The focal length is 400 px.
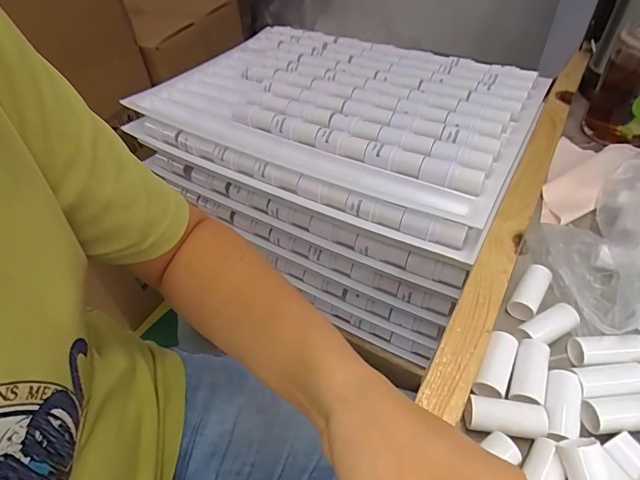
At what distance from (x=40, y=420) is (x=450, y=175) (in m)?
0.348

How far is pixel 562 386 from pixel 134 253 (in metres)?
0.310

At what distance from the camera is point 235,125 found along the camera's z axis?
460 millimetres

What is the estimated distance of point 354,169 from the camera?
0.400 metres

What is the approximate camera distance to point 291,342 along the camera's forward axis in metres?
0.227

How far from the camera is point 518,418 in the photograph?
25.2 cm

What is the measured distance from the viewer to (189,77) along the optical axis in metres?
0.568

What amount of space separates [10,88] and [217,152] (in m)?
0.252

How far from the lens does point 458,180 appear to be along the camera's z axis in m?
0.365

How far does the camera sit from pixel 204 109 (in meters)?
0.501

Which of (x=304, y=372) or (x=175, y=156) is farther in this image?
(x=175, y=156)

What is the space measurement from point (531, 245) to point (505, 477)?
250mm

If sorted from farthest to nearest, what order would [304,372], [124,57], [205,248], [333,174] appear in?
[124,57] > [333,174] > [205,248] > [304,372]

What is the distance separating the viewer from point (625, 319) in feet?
0.929

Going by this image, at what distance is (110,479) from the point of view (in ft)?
0.921

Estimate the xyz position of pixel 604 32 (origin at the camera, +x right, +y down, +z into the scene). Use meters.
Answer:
(0.377, -0.274, 0.526)

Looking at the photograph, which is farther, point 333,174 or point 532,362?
point 333,174

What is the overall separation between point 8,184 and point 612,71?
0.578 m

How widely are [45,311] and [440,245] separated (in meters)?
0.295

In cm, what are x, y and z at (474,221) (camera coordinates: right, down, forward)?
(12.9, -1.6, 33.3)

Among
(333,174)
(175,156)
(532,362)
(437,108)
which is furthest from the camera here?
(175,156)

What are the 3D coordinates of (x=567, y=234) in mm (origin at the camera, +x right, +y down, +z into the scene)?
(212, -5, 340)

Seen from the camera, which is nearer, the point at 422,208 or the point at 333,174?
the point at 422,208
